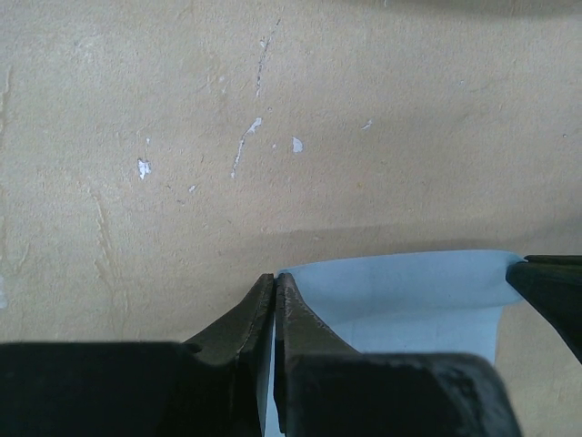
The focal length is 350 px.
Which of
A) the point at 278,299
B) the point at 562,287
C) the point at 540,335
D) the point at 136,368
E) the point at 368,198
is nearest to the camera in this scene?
the point at 136,368

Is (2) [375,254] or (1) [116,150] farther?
(2) [375,254]

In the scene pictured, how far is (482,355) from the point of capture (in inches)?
8.06

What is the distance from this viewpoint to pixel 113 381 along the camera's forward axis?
0.100 feet

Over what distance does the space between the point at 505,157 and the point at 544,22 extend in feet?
0.240

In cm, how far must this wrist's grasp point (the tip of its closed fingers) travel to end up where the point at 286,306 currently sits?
4.6

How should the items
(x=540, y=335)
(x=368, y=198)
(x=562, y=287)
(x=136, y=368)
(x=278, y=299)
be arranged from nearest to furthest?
1. (x=136, y=368)
2. (x=278, y=299)
3. (x=562, y=287)
4. (x=368, y=198)
5. (x=540, y=335)

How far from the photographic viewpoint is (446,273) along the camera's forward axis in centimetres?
18.1

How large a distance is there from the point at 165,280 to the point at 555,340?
0.228m

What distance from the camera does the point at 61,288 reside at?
0.522 ft

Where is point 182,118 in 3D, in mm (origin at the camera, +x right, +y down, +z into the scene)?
(-51, -47, 160)

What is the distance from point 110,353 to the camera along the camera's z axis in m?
0.032

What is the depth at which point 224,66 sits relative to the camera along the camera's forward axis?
0.160 m

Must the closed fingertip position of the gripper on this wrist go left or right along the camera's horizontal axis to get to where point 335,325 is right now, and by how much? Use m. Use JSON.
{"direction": "right", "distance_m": 0.029}

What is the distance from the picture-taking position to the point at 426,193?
185mm

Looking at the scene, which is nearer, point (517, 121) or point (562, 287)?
point (562, 287)

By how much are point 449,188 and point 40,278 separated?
0.204 m

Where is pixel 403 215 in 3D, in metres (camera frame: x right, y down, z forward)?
(0.056, -0.003, 0.185)

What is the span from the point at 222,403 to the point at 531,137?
21.3cm

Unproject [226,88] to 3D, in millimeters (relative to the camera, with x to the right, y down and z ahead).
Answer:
(-31, -61, 161)

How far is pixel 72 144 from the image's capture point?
6.01 inches

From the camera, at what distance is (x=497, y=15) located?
0.592ft

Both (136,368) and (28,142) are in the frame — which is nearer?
(136,368)

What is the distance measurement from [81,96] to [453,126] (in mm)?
178

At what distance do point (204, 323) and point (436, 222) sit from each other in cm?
13.1

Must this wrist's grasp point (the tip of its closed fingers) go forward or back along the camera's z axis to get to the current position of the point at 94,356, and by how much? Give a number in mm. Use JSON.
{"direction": "back", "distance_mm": 116}

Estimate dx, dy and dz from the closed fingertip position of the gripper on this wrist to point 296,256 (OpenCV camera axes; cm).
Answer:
(0.9, -0.8, 2.9)
